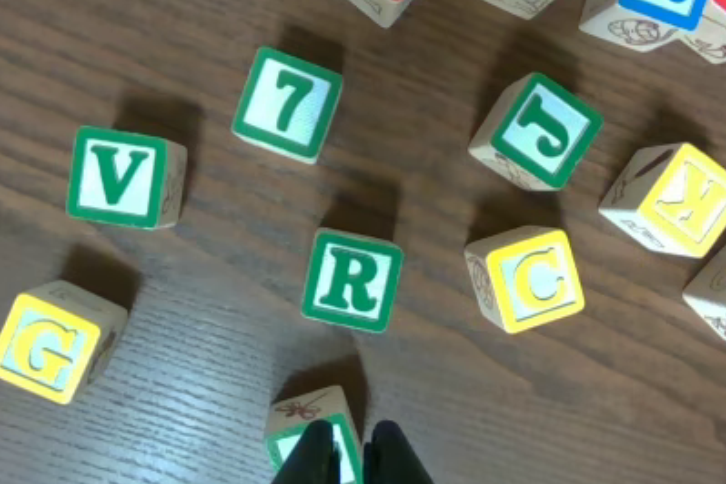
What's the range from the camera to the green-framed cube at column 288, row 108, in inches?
Looks like 7.6 in.
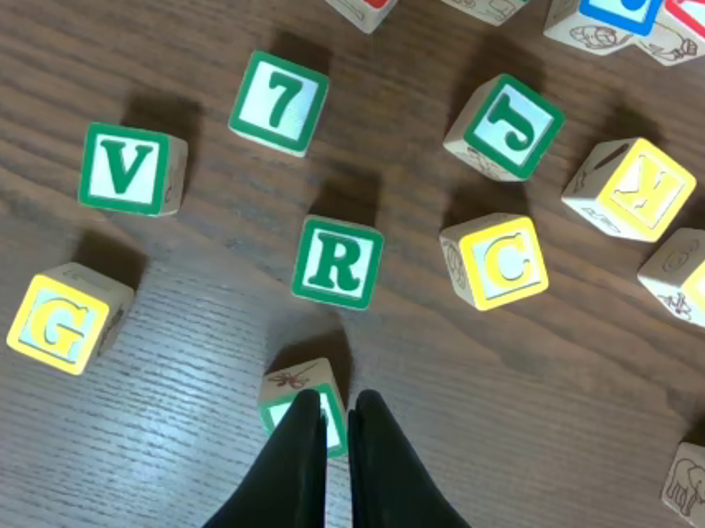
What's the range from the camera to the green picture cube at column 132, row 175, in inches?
Looks like 7.6 in.
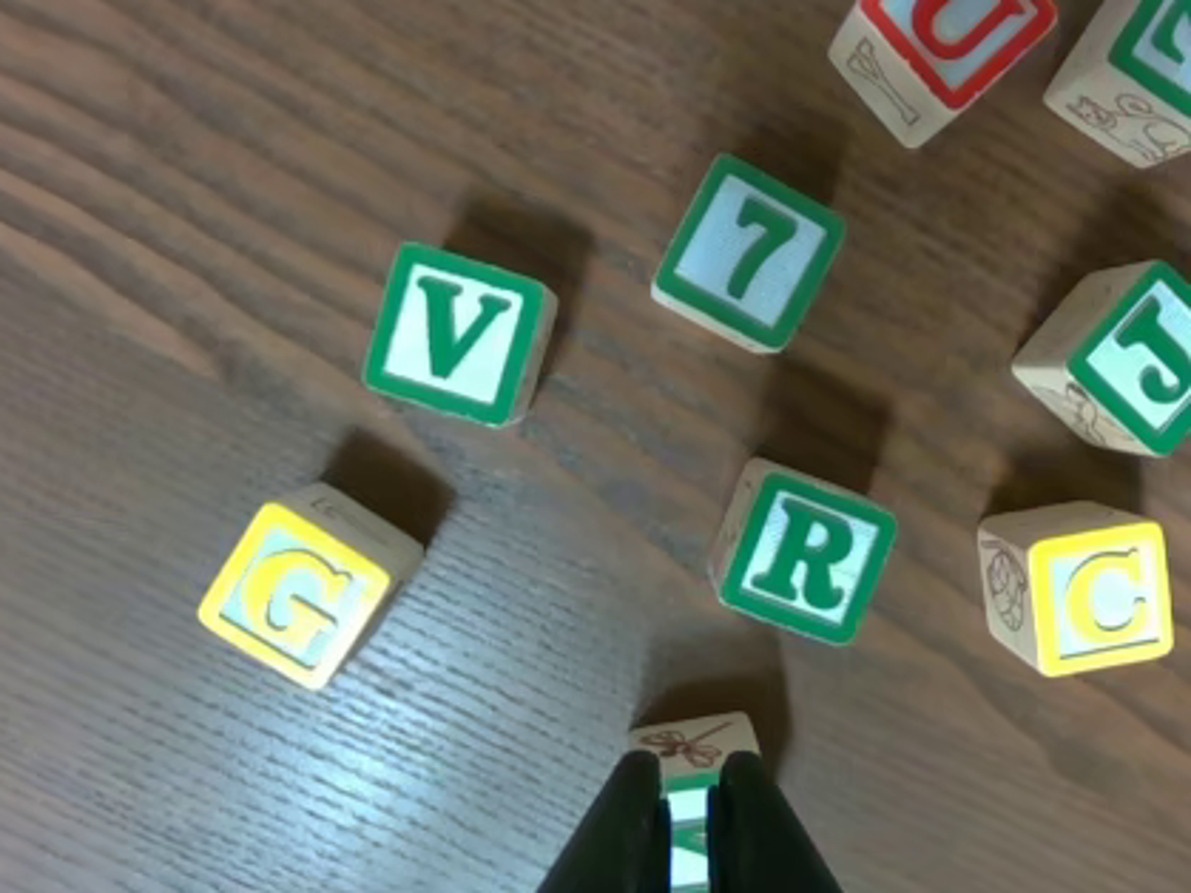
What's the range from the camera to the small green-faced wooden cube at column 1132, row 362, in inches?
Looks like 7.4 in.
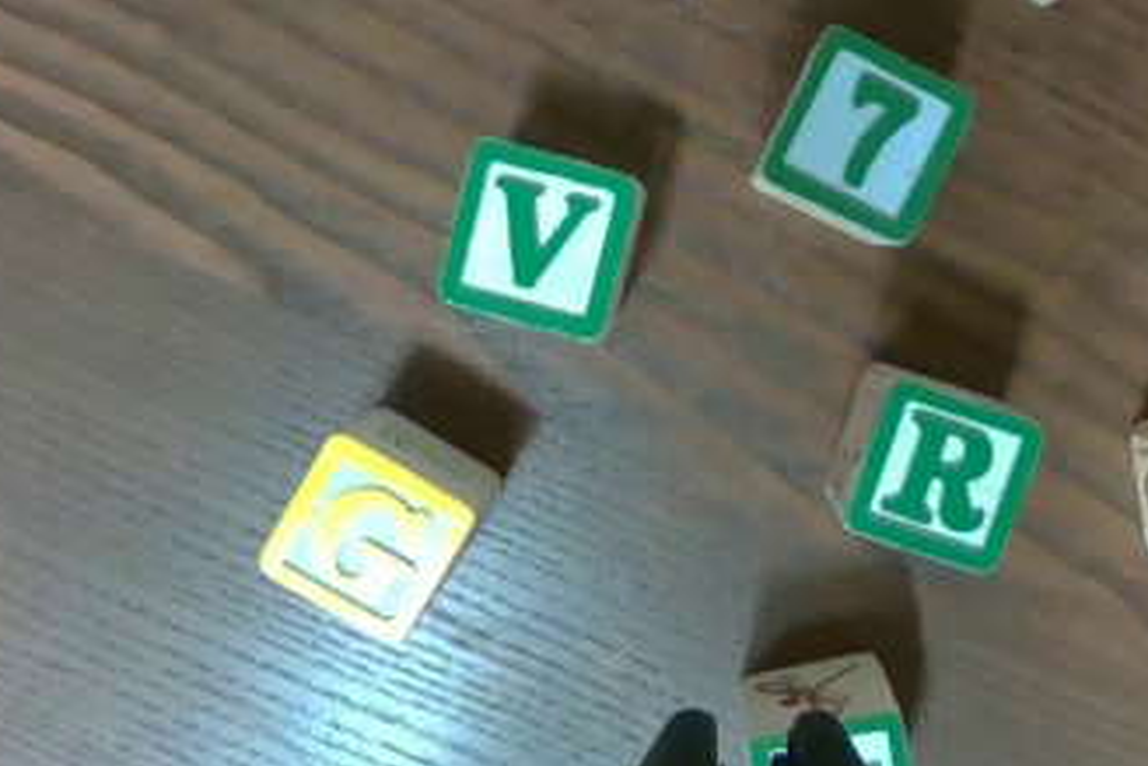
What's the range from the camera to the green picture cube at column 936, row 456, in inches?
Looks like 8.1 in.
